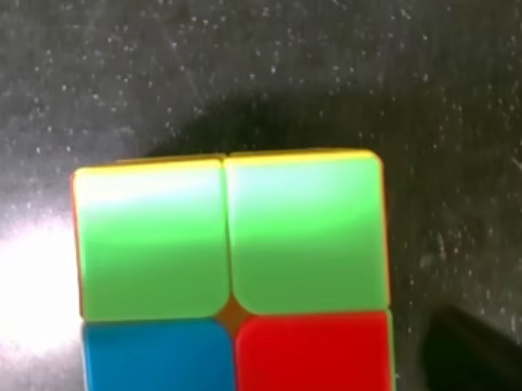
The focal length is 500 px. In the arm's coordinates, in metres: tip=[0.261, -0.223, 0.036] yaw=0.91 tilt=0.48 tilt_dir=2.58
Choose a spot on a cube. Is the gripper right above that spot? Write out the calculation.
Cube: pixel (157, 364)
Going straight down, the gripper lands at: (208, 308)
Offset right in the picture ≈ -0.007 m
Offset up in the picture ≈ -0.002 m
Picture right, in the arm's axes = (cos(yaw), sin(yaw)) = (cos(0.91), sin(0.91)) = (0.614, 0.790)
Picture up, in the arm's axes = (-sin(yaw), cos(yaw)) = (-0.790, 0.614)
Move = offset right × picture right + offset up × picture up = -0.007 × (0.614, 0.790) + (-0.002) × (-0.790, 0.614) = (-0.003, -0.007) m
Target = tip + move = (0.261, -0.223) + (-0.003, -0.007) = (0.258, -0.230) m
Length of the move = √((-0.003)² + (-0.007)²) = 0.008 m
Lined up (within 0.02 m)? 0.008 < 0.02, so yes
